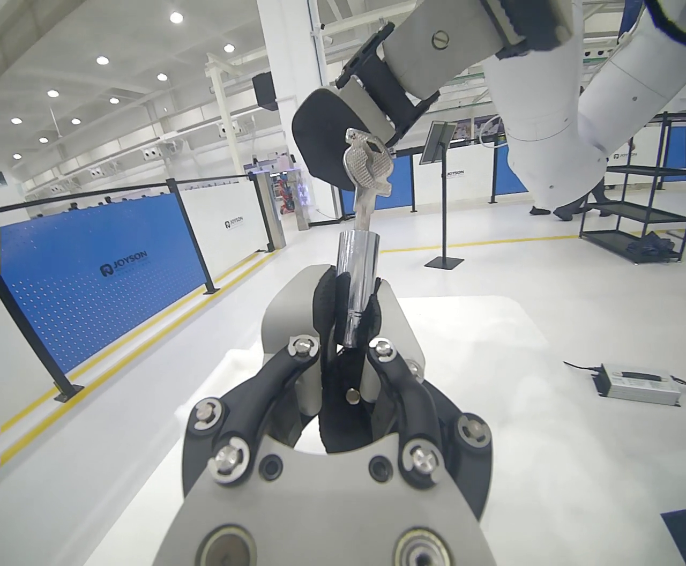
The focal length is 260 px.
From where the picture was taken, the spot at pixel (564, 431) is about 30.1 cm away.
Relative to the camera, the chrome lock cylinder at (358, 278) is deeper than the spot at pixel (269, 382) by 4.2 cm.
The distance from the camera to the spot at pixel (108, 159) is 463.4 cm.
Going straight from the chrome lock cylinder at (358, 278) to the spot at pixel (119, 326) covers 245.5 cm.
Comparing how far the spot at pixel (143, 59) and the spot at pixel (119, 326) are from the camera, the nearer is the spot at pixel (119, 326).
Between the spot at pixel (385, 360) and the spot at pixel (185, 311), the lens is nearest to the spot at pixel (385, 360).
